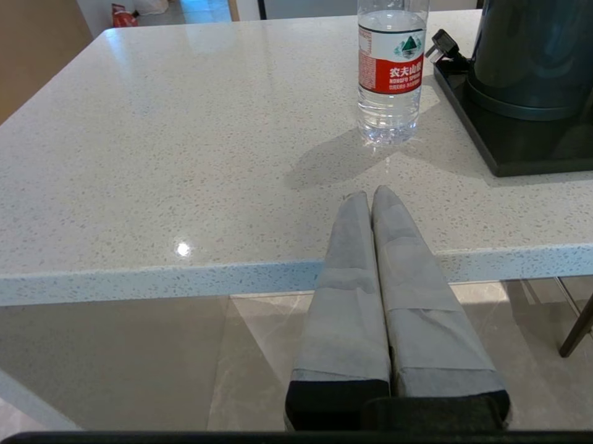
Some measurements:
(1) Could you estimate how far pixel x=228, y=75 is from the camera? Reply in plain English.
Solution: It's roughly 60.2 cm from the lens.
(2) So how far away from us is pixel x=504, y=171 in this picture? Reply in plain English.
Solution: Its depth is about 36.5 cm.
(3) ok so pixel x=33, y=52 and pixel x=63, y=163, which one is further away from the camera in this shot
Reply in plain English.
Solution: Pixel x=33, y=52 is the farther one.
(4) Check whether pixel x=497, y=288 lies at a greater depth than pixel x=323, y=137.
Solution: yes
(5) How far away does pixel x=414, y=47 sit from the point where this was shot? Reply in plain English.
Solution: It's 35.9 cm away.
